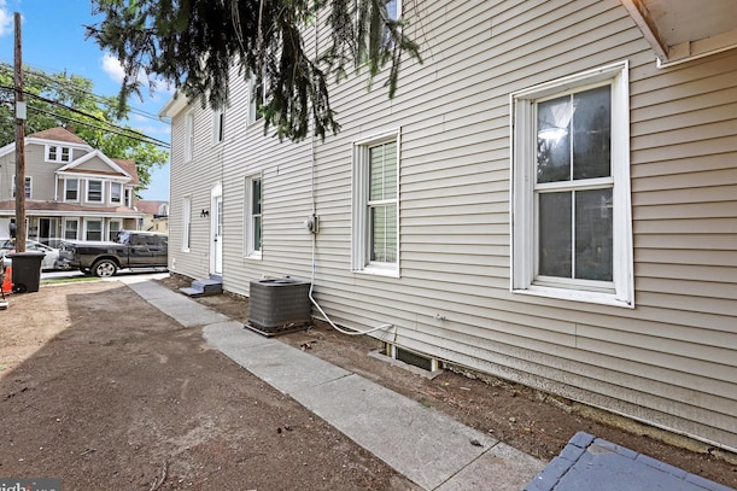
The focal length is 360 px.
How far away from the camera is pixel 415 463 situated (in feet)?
7.53

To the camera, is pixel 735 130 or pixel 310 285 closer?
pixel 735 130

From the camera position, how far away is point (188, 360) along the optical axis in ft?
14.0

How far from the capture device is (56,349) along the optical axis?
4.60 metres

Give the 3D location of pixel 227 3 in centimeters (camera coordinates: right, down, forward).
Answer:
(-125, -214, 320)

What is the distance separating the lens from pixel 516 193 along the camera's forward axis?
333cm

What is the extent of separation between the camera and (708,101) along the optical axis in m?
2.37

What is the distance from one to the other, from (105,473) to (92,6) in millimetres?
3454

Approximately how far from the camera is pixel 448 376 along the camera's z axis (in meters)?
3.76

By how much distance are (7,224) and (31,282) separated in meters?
17.8

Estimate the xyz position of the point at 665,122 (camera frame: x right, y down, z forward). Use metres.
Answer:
(2.03, -0.84, 2.52)

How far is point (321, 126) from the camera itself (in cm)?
404

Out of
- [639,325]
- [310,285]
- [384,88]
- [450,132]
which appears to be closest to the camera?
[639,325]

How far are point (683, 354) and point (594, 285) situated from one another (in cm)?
70

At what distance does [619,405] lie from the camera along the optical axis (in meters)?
2.69

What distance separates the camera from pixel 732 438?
2254mm

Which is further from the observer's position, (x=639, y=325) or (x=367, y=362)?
(x=367, y=362)

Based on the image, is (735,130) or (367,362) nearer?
(735,130)

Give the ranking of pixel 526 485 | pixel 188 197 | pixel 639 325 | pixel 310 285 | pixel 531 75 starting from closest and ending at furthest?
pixel 526 485
pixel 639 325
pixel 531 75
pixel 310 285
pixel 188 197

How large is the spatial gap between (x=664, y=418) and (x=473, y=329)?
5.03 ft

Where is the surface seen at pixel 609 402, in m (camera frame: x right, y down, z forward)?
(1.81, 1.18, 2.73)

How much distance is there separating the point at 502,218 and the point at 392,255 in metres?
1.73

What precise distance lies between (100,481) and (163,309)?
5.59 meters
